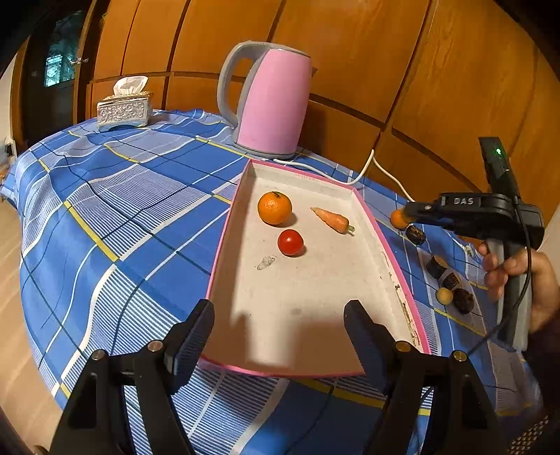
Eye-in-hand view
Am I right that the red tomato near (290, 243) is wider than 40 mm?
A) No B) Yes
A)
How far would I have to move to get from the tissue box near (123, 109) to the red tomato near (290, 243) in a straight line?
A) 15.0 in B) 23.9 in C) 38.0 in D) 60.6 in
B)
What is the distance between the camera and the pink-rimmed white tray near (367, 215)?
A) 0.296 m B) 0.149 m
A)
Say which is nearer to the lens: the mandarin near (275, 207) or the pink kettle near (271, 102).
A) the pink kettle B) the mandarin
B)
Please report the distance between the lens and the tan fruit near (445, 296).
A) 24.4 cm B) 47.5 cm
A)
